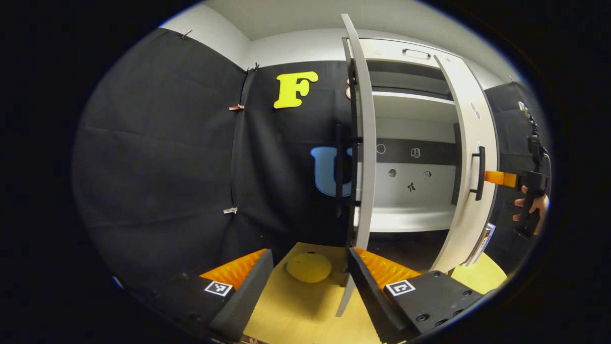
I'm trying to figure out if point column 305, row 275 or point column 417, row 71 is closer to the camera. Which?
point column 417, row 71
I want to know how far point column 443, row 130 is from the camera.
52.0 centimetres
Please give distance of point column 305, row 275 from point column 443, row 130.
95.6 centimetres
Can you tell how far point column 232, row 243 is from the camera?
86.1 centimetres
